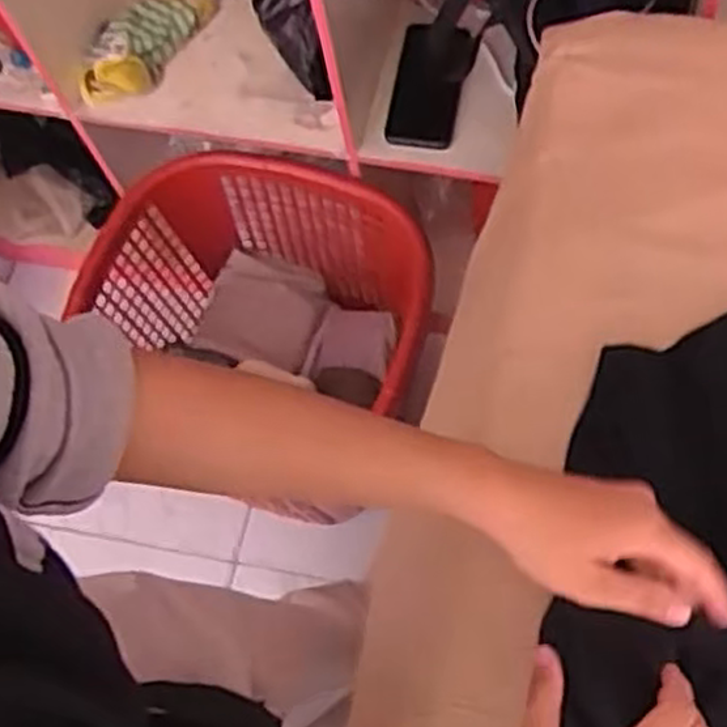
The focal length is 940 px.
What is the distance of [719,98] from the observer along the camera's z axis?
26.55 inches

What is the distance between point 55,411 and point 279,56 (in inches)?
33.90

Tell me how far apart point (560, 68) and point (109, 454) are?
1.594 feet

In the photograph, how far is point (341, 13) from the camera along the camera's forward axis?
47.25 inches

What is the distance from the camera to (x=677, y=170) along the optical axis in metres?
0.66

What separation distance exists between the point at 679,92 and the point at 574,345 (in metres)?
0.21

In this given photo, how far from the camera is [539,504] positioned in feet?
1.53

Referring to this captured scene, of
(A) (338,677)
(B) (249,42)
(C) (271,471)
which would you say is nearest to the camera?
(C) (271,471)

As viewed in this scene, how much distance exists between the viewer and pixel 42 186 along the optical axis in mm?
1561

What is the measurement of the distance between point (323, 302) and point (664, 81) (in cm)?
73.2

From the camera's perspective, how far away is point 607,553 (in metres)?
0.46

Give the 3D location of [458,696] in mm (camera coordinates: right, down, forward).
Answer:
(59, 205, 569)

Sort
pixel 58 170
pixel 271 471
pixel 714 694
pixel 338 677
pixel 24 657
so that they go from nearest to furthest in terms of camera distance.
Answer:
pixel 24 657, pixel 271 471, pixel 714 694, pixel 338 677, pixel 58 170

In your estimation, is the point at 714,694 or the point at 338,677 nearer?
the point at 714,694

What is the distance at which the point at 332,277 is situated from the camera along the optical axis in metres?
1.44

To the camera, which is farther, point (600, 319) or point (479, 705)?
point (600, 319)

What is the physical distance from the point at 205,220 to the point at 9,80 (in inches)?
11.29

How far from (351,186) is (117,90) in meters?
0.30

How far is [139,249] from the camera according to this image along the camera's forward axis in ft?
3.96

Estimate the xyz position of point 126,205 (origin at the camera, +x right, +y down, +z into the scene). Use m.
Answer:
(-0.300, -0.200, 1.240)

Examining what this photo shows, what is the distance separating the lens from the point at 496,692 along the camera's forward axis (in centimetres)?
56.3

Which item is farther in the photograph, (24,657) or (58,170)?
(58,170)

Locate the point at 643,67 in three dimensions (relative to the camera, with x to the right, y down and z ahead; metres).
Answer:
(0.214, -0.225, 0.712)
